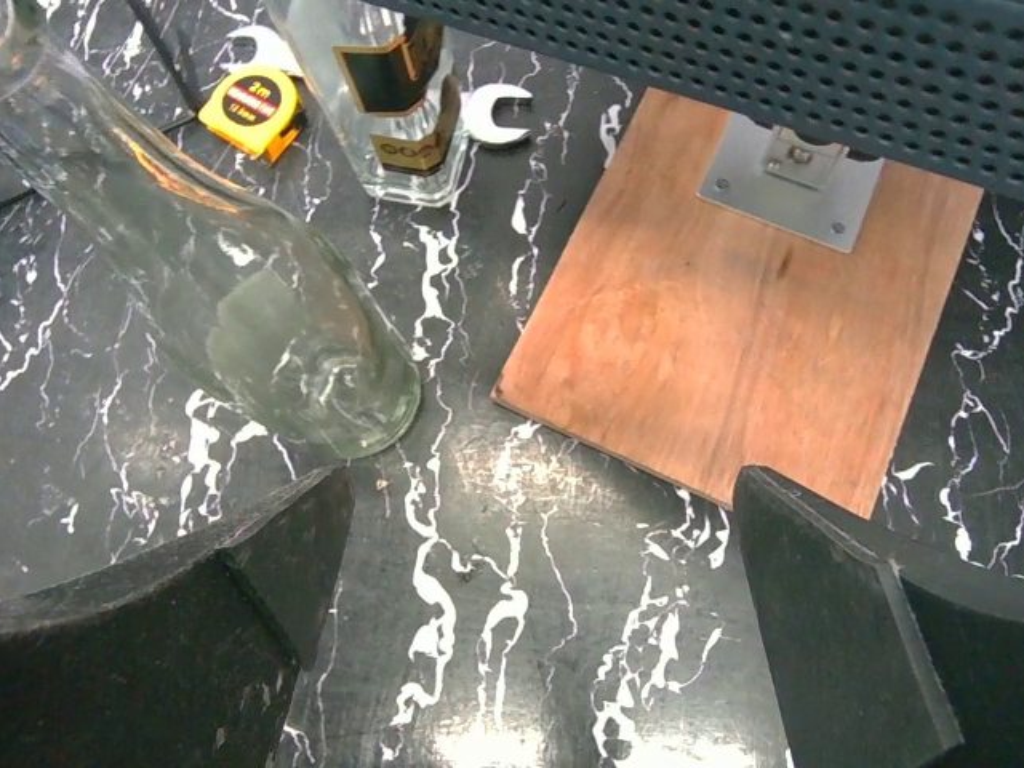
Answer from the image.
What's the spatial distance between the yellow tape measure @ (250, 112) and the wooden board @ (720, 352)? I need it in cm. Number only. 33.7
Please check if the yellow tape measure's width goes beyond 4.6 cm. yep
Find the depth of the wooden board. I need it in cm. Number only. 40.5
